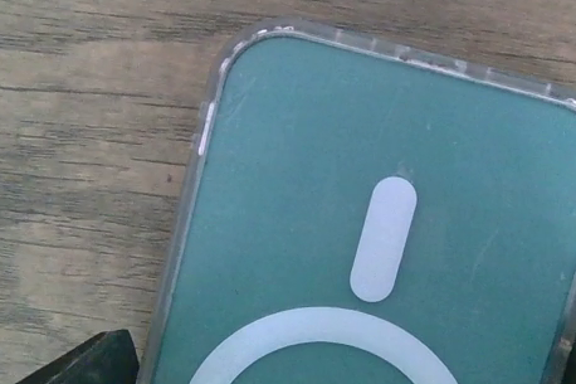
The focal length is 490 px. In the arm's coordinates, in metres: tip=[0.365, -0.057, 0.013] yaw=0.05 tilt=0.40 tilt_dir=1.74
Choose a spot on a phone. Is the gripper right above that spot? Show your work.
Phone: pixel (394, 214)
Where the gripper would land: (345, 357)
Offset right in the picture ≈ 0.009 m
Offset up in the picture ≈ 0.030 m
Picture right, in the arm's axes = (cos(yaw), sin(yaw)) = (cos(0.05), sin(0.05)) = (0.999, 0.050)
Picture up, in the arm's axes = (-sin(yaw), cos(yaw)) = (-0.050, 0.999)
Move = offset right × picture right + offset up × picture up = 0.009 × (0.999, 0.050) + 0.030 × (-0.050, 0.999) = (0.007, 0.030) m
New position = tip + move = (0.365, -0.057) + (0.007, 0.030) = (0.372, -0.027) m
Distance to move = √(0.007² + 0.030²) = 0.031 m
Lined up (within 0.02 m)? 0.031 ≥ 0.02, so no
